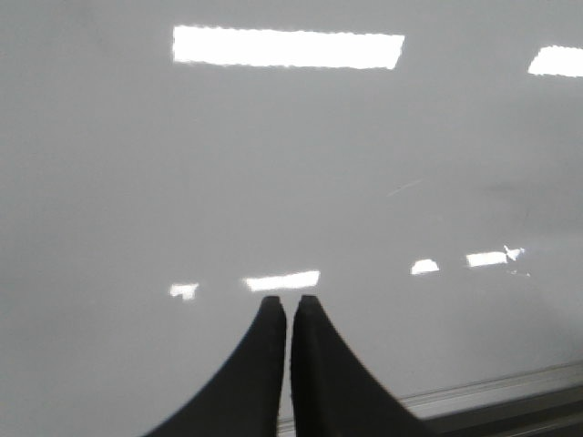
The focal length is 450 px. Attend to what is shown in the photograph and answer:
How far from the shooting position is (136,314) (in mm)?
284

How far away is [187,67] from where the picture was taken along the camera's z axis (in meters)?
0.322

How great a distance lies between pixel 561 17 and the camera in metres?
0.455

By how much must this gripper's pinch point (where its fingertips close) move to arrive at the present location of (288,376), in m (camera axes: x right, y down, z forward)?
(-0.002, 0.085, 0.186)

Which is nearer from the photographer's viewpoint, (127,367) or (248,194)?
(127,367)

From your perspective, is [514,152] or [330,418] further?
[514,152]

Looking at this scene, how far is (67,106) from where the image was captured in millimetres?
292

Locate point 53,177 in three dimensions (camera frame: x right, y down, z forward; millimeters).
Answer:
(-149, -14, 282)

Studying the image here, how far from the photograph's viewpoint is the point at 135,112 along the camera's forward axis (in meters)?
0.305

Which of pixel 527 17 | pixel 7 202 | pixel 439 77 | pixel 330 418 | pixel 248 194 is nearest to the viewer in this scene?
pixel 330 418

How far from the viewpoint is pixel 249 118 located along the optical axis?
0.331 metres

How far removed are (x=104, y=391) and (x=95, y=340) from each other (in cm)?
3.1

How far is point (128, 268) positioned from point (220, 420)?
0.796 ft

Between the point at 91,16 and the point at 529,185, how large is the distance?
380 millimetres

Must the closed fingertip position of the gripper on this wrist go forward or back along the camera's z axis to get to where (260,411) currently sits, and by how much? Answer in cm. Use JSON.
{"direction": "back", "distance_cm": 5.0}

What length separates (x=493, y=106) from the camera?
409 mm

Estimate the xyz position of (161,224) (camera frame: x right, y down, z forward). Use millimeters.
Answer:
(-86, 16, 298)

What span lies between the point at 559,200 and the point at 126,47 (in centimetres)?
38.9

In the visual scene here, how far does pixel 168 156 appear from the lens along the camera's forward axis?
0.307 meters

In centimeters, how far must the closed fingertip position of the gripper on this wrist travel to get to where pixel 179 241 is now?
19.8

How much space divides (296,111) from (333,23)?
3.39 inches

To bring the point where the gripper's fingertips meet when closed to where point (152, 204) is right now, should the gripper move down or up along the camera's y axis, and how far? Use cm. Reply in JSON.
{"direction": "up", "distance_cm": 3.0}

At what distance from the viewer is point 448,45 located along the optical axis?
0.404 m

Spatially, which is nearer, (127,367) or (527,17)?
(127,367)

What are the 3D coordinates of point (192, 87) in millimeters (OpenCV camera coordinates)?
(-71, -80, 321)

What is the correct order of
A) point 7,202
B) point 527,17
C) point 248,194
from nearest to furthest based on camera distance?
point 7,202 → point 248,194 → point 527,17

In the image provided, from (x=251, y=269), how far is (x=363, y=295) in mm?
87
